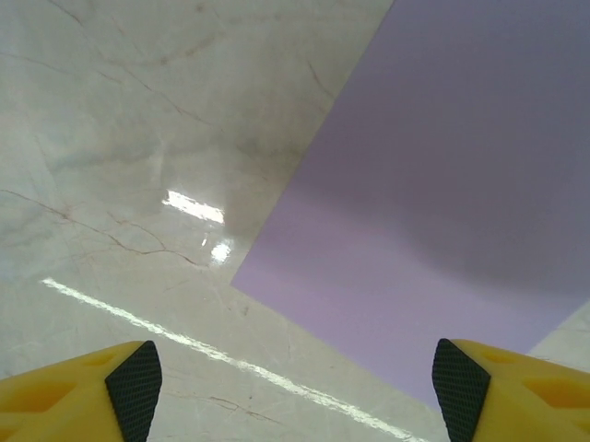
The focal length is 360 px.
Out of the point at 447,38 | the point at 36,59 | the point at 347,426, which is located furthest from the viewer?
the point at 347,426

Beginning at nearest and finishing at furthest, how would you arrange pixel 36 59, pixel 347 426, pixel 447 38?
1. pixel 447 38
2. pixel 36 59
3. pixel 347 426

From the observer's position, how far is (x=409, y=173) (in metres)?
0.109

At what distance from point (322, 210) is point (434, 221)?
35 millimetres

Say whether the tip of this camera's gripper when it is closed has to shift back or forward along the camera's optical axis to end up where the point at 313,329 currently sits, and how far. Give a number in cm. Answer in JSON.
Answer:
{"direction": "forward", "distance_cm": 4.3}

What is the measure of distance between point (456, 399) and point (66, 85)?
0.144 meters

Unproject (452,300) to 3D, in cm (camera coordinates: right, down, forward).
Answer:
(5.5, 2.7, 12.2)

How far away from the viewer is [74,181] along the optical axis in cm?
12.9

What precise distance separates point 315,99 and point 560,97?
0.065m

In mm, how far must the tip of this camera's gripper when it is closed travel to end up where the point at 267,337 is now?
50

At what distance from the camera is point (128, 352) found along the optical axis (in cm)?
8.2

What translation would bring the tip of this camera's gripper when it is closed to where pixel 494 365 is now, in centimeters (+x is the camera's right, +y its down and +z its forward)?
(4.1, -0.6, -1.9)

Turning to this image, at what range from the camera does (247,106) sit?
0.110m

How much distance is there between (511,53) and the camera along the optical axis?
9.4 cm

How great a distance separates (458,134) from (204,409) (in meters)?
0.150

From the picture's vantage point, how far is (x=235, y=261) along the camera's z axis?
13.0 cm

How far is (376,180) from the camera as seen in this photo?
11.2 cm

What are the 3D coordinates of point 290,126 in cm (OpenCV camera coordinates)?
(0.0, -2.9, 11.0)

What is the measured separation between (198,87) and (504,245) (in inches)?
4.20

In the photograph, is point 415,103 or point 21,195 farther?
point 21,195

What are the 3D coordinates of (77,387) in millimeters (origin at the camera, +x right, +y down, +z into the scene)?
(-41, 31, 68)

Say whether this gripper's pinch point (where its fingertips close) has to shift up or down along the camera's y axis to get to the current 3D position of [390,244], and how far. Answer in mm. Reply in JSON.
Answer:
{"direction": "up", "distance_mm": 28}

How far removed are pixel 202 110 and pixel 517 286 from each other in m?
0.116

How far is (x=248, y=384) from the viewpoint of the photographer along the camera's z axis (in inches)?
5.93

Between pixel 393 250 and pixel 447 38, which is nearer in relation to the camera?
pixel 447 38

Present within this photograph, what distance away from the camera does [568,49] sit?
0.301 ft

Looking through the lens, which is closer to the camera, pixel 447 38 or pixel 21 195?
pixel 447 38
